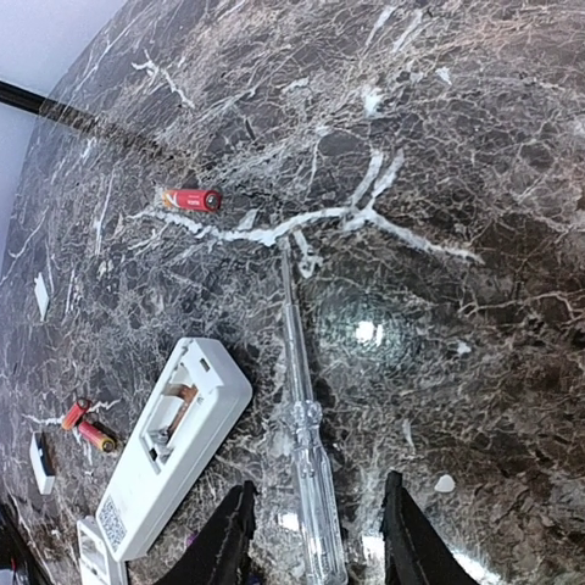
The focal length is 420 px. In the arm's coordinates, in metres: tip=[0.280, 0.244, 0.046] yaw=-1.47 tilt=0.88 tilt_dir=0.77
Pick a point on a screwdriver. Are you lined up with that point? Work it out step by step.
Screwdriver: at (318, 514)
Spot straight below the gripper: (389, 474)
Gap right in the picture: about -0.023 m
Gap up in the picture: about -0.016 m
Picture right, in the arm's axes = (cos(yaw), sin(yaw)) = (cos(-1.47), sin(-1.47)) = (0.101, -0.995)
Picture up, in the arm's axes = (-sin(yaw), cos(yaw)) = (0.995, 0.101)
Move = gap right * picture right + gap up * picture up = -0.023 * (0.101, -0.995) + (-0.016) * (0.995, 0.101) = (-0.018, 0.021) m
Target = tip + move = (0.280, 0.244) + (-0.018, 0.021) = (0.262, 0.265) m
Distance to move = sqrt((-0.018)^2 + 0.021^2) = 0.028 m
Lined up (within 0.02 m)? 0.028 >= 0.02, so no
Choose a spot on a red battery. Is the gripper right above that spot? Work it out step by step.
Red battery: at (99, 439)
Spot straight below the gripper: (389, 474)
Gap right in the picture: about -0.200 m
Gap up in the picture: about -0.013 m, ignoring height (the point only appears above the landing spot because of the viewpoint)
Picture right, in the arm's axes = (cos(yaw), sin(yaw)) = (cos(-1.47), sin(-1.47)) = (0.101, -0.995)
Picture up, in the arm's axes = (-sin(yaw), cos(yaw)) = (0.995, 0.101)
Move = gap right * picture right + gap up * picture up = -0.200 * (0.101, -0.995) + (-0.013) * (0.995, 0.101) = (-0.033, 0.198) m
Target = tip + move = (0.280, 0.244) + (-0.033, 0.198) = (0.247, 0.442) m
Distance to move = sqrt((-0.033)^2 + 0.198^2) = 0.201 m
Lined up (within 0.02 m)? 0.201 >= 0.02, so no
